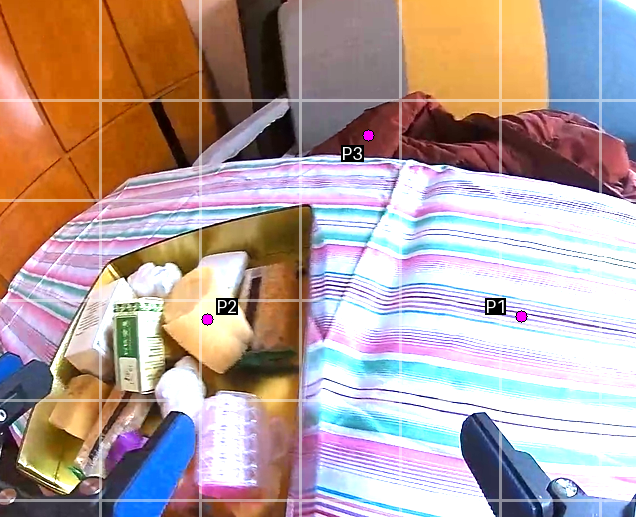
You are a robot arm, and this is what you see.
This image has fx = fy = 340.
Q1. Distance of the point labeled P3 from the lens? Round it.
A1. 57 cm

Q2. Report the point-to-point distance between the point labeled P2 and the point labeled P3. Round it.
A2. 46 cm

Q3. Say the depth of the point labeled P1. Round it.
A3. 23 cm

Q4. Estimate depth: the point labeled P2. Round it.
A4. 22 cm

